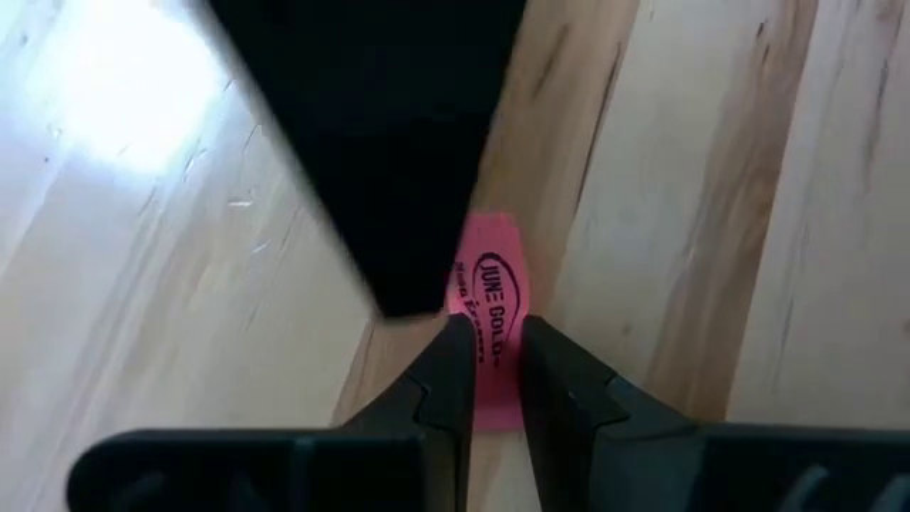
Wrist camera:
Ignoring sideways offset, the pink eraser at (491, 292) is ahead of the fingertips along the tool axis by 0.9 centimeters.
